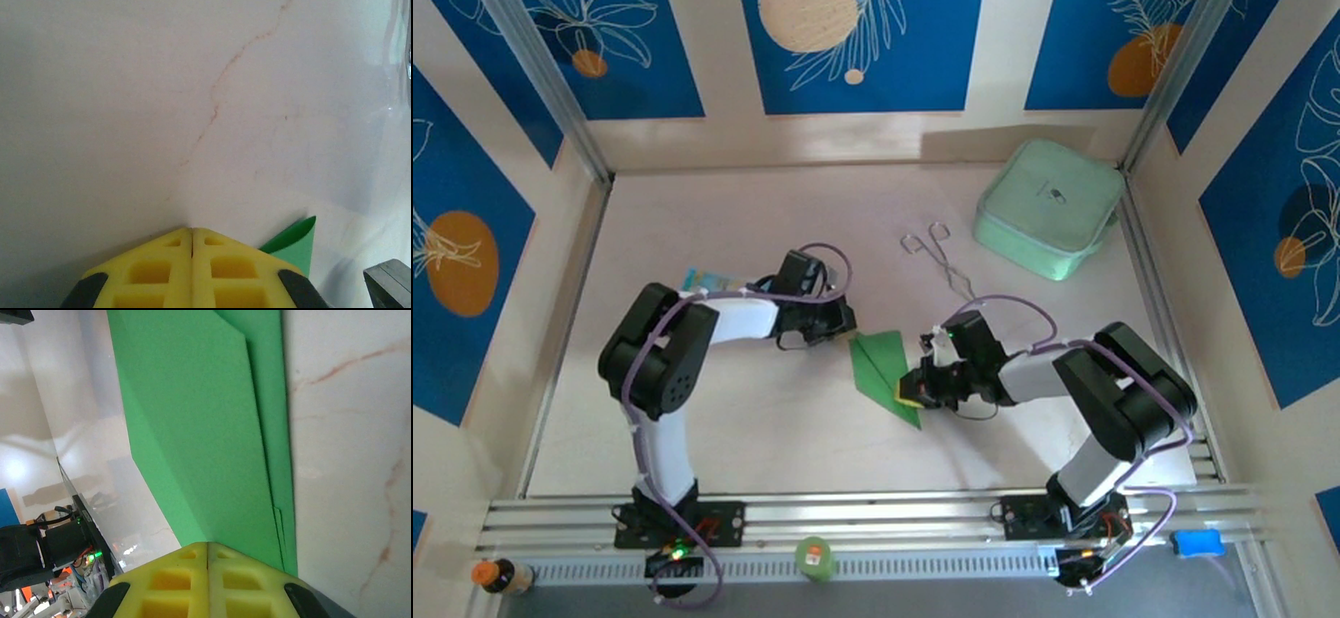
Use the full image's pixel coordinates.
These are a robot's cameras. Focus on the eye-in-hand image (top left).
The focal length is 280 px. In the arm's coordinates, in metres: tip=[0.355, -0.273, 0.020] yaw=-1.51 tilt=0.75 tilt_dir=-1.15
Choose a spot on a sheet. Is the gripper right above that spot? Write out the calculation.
Sheet: at (292, 241)
Where the gripper would land: (189, 240)
Error right in the image ~ 0.062 m
Error up in the image ~ -0.024 m
Image right, in the arm's axes = (cos(yaw), sin(yaw)) = (cos(-1.51), sin(-1.51)) = (0.061, -0.998)
Image up, in the arm's axes = (-sin(yaw), cos(yaw)) = (0.998, 0.061)
Move = error right * image right + error up * image up = 0.062 * (0.061, -0.998) + (-0.024) * (0.998, 0.061) = (-0.020, -0.063) m
Target = tip + move = (0.355, -0.273) + (-0.020, -0.063) = (0.335, -0.336) m
Length of the move = sqrt((-0.020)**2 + (-0.063)**2) = 0.066 m
Lined up (within 0.02 m)? 0.066 >= 0.02, so no
